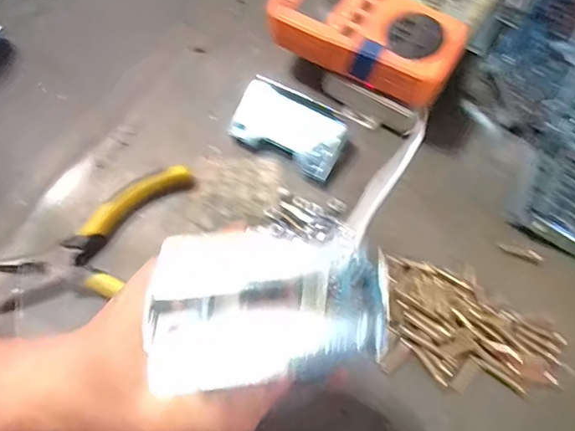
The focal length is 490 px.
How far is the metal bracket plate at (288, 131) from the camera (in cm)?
36.4
